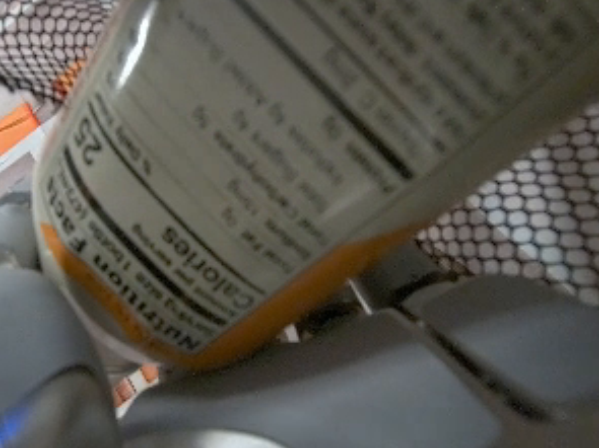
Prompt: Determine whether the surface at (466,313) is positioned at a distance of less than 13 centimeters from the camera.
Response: yes

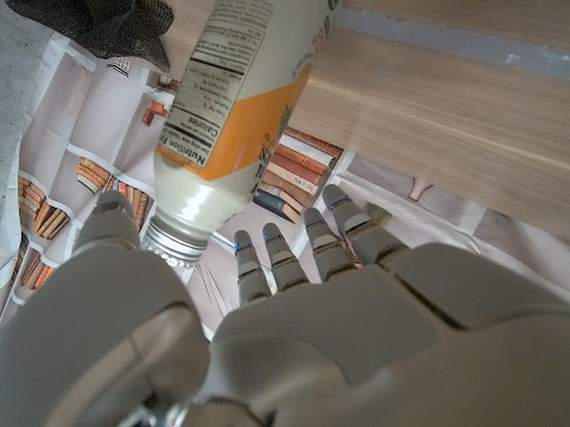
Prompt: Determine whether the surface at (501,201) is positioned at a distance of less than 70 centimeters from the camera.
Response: yes

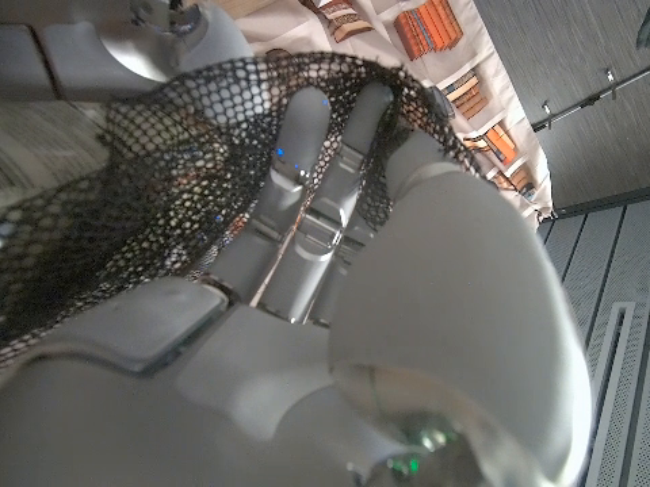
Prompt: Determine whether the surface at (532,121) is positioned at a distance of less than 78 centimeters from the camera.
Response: no

